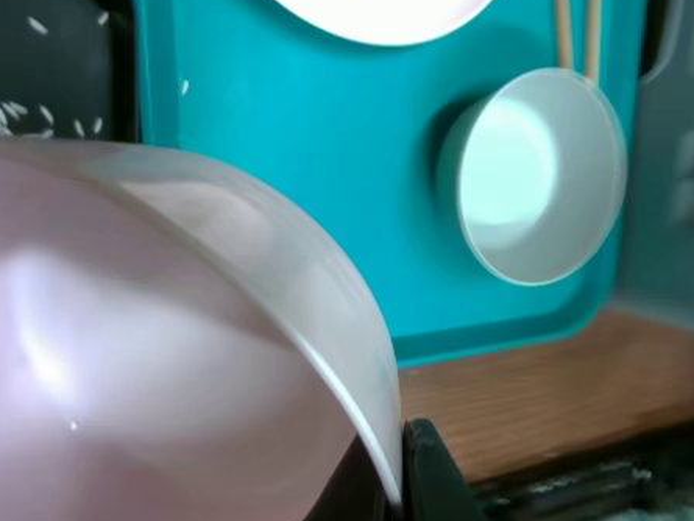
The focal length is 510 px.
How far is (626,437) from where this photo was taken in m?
0.418

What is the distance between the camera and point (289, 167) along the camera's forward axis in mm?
269

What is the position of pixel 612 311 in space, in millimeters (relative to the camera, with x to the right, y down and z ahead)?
(209, 40, 380)

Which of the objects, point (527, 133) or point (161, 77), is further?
point (527, 133)

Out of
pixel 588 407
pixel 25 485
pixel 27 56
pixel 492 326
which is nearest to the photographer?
pixel 25 485

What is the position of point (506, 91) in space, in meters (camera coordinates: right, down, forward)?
(0.093, -0.099, 0.287)

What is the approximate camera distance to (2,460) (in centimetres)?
12.4

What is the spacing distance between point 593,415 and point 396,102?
30.1cm

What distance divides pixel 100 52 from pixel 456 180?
0.171m

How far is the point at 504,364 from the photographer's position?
35.2cm

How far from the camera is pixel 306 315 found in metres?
0.074

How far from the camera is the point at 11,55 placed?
0.717 feet

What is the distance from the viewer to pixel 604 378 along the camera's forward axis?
393mm

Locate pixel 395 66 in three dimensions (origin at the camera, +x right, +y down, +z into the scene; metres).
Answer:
(0.027, -0.107, 0.277)

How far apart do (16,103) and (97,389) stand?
0.149m

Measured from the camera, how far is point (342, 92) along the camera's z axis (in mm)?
270

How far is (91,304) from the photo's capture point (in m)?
0.132

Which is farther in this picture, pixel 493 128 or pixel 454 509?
pixel 493 128

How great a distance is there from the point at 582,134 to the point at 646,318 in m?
0.190

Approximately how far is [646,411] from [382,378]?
1.435 ft

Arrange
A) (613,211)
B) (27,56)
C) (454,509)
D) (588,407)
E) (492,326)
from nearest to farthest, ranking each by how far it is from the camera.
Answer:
(454,509), (27,56), (613,211), (492,326), (588,407)

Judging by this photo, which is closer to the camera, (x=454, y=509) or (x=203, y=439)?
(x=454, y=509)

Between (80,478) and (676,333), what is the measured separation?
45.4 cm
